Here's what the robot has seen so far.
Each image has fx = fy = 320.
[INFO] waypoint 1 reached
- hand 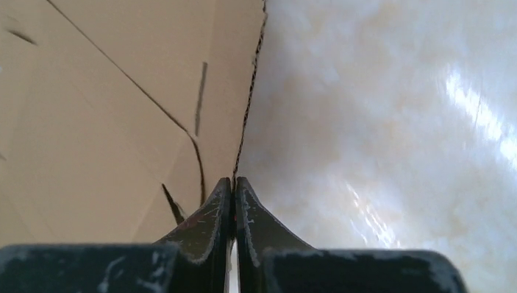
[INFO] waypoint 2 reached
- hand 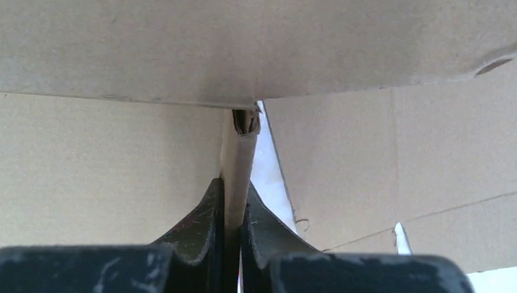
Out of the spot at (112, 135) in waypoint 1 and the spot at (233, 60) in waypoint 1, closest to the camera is the spot at (233, 60) in waypoint 1.
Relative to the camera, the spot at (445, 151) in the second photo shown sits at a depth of 175 millimeters.
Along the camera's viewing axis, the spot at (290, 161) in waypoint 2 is 162 millimeters out.
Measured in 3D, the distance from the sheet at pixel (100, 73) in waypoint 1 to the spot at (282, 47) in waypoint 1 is 212 millimeters.
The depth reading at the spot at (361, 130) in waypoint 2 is 160 millimeters.
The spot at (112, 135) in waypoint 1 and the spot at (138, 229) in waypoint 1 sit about 108 millimeters from each other.
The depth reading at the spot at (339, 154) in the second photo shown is 165 millimeters.
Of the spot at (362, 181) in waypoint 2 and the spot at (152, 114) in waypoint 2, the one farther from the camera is the spot at (362, 181) in waypoint 2.
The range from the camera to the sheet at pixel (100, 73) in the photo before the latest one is 344 millimeters.
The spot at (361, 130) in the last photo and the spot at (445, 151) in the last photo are 53 millimeters apart.
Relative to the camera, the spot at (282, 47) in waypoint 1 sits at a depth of 266 millimeters.
